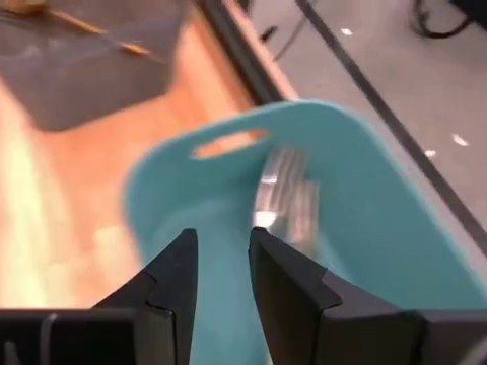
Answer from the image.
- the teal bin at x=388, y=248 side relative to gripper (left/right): right
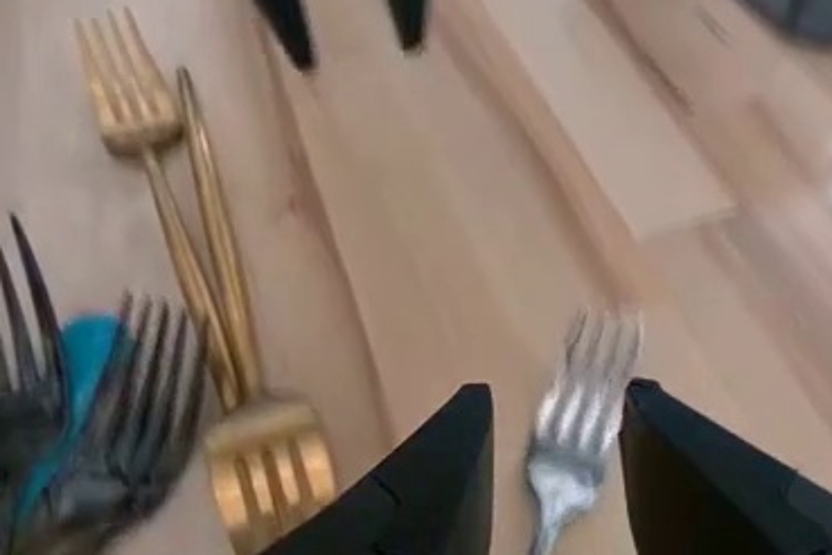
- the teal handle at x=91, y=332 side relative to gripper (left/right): left
